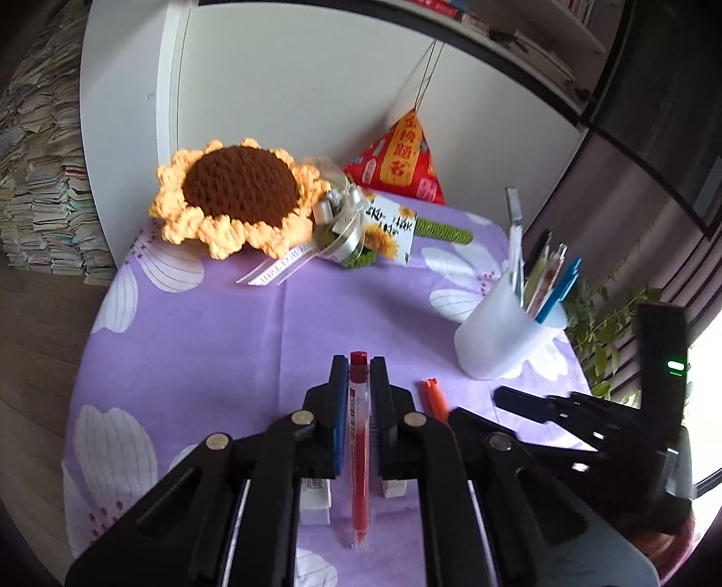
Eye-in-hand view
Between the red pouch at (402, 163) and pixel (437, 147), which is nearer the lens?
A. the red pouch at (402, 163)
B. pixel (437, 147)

A

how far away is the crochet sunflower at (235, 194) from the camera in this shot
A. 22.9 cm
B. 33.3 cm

A

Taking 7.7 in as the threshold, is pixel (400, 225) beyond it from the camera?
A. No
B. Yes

B

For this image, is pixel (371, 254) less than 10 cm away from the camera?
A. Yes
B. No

B

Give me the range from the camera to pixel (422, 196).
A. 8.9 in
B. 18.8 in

B

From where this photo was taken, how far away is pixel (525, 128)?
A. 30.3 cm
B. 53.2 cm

B

